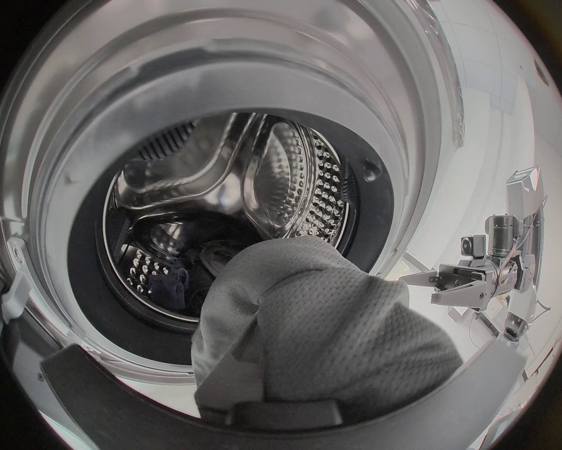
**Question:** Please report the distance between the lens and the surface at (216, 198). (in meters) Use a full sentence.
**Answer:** The camera is separated from the surface at (216, 198) by 0.318m.

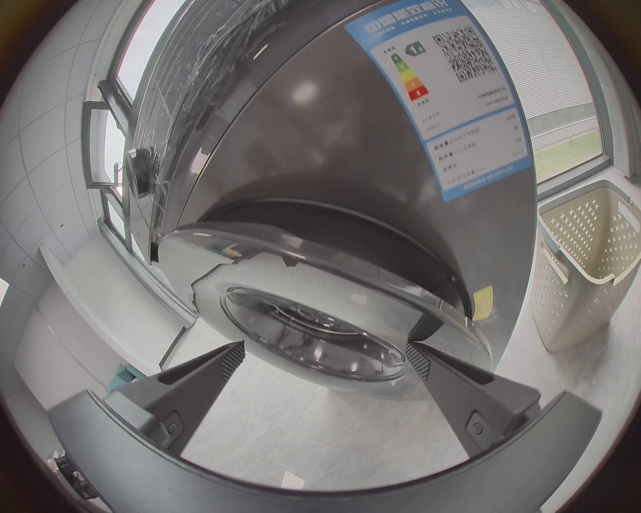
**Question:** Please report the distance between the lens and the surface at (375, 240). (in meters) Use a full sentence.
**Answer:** The camera is separated from the surface at (375, 240) by 0.122m.

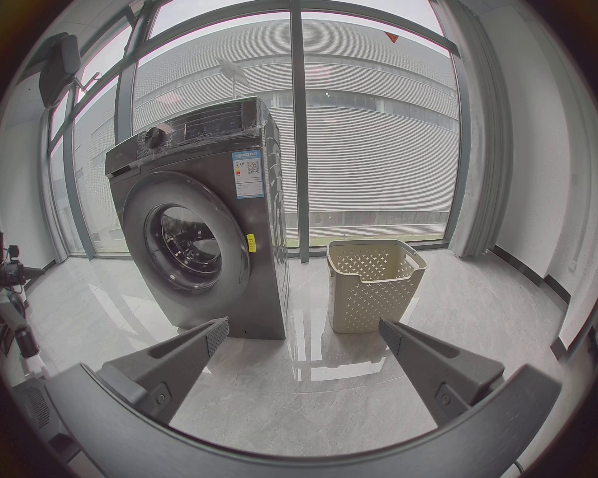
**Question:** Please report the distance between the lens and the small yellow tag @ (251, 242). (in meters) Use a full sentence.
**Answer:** The camera is separated from the small yellow tag @ (251, 242) by 0.417m.

